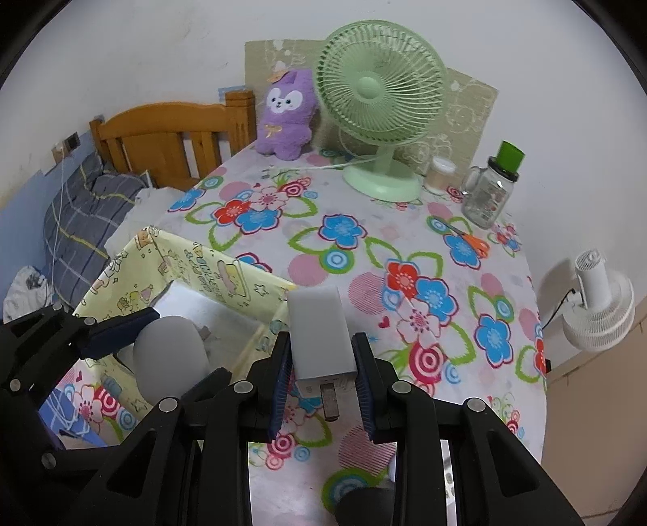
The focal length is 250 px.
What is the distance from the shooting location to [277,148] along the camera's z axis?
0.498 meters

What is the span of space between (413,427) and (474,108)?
1.955ft

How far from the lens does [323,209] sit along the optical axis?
1.357 feet

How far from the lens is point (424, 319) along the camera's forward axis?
298mm

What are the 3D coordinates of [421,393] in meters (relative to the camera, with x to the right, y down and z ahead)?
(0.034, 0.039, 0.072)

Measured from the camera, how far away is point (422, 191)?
1.608ft

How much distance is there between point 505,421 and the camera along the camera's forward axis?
0.211 meters

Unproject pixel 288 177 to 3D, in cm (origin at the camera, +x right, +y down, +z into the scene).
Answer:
(-6.6, -20.0, 46.9)

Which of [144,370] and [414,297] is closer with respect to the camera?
[144,370]

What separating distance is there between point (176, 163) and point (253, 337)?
2.614ft

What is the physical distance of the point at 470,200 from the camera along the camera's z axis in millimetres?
427

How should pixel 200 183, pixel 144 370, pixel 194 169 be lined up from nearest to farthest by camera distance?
pixel 144 370 → pixel 200 183 → pixel 194 169

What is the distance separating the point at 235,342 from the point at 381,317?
0.567 ft

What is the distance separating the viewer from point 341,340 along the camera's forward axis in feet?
0.334

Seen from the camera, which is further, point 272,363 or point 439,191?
point 439,191

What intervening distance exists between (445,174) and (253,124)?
19.40 inches

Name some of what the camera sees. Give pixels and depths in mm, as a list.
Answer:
- tabletop (364, 259): 350 mm
- white charger (320, 332): 105 mm

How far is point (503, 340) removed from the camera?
0.928ft
